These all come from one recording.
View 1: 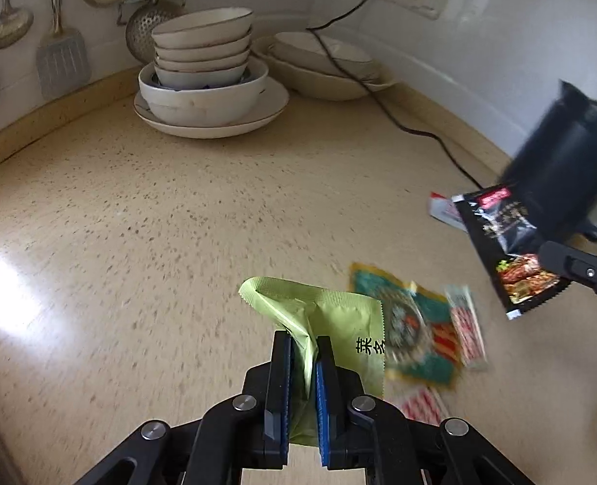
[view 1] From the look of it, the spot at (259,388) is 3.2 inches from the camera.
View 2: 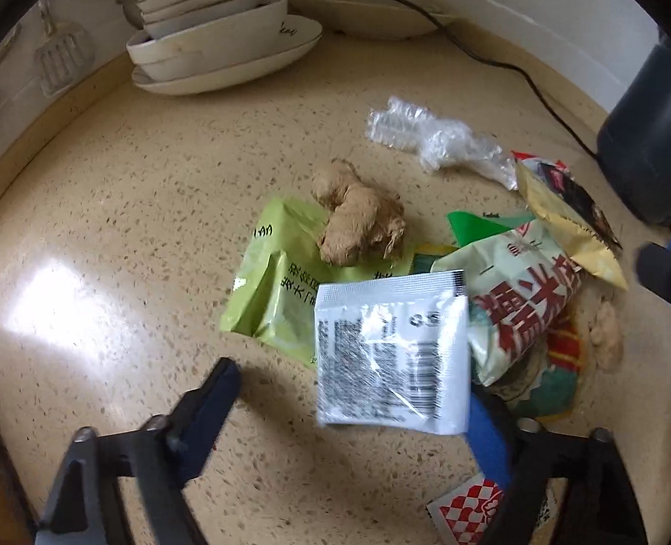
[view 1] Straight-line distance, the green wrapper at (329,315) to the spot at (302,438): 1.9 inches.
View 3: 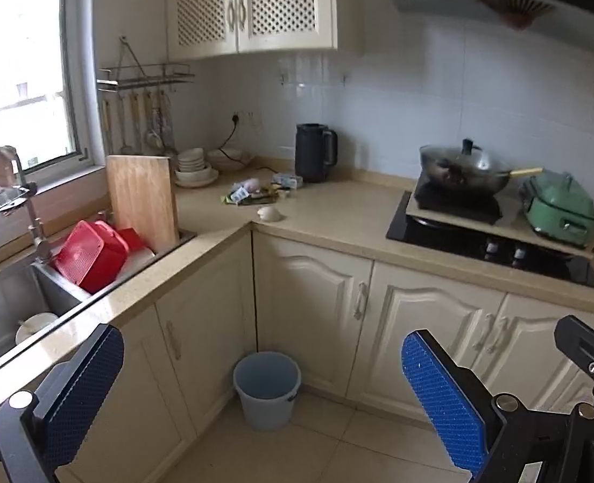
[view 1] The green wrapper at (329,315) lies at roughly 4.6 inches from the camera.
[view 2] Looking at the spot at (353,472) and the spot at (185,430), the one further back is the spot at (353,472).
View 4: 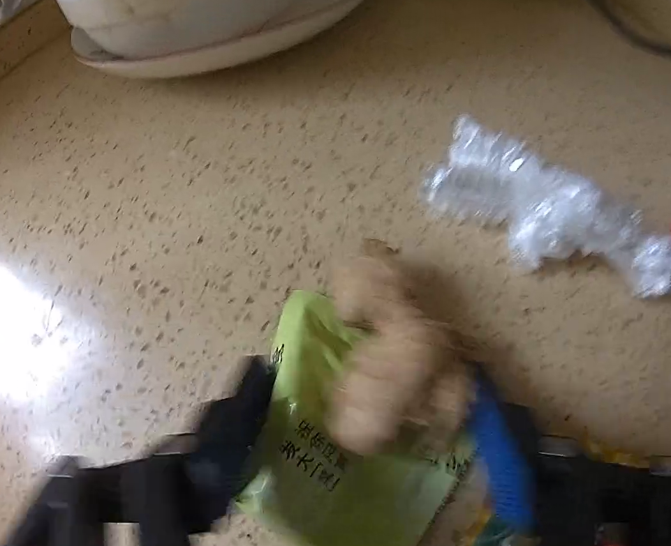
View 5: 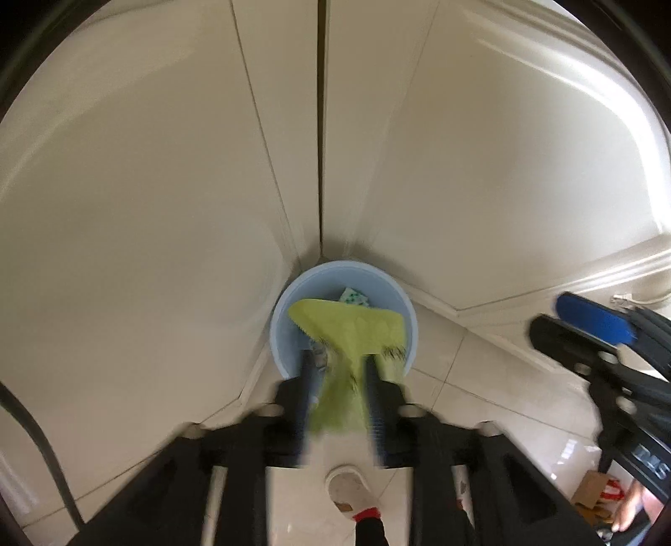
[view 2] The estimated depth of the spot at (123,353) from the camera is 4.5 inches.
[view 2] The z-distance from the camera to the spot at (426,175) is 6.8 inches.
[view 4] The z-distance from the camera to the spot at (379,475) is 4.4 inches.
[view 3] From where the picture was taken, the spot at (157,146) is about 53.7 inches away.
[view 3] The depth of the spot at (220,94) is 61.1 inches.
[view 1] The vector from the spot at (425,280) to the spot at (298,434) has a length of 10.8 inches.
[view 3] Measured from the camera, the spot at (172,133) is 56.8 inches away.
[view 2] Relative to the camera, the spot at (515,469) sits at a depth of 1.9 inches.
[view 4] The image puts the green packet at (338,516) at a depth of 4.1 inches.
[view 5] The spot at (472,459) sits 2.1 inches from the camera.
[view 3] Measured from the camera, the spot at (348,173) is 59.8 inches away.
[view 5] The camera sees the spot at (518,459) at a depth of 1.7 inches.
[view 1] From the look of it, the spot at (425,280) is 12.6 inches from the camera.
